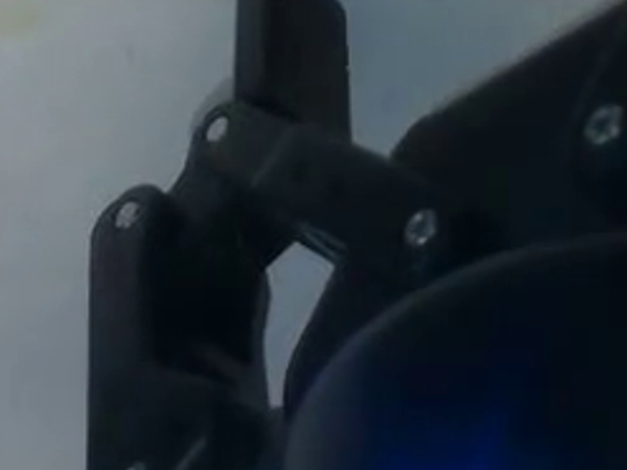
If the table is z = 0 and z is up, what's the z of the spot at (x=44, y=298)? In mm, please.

0 millimeters.

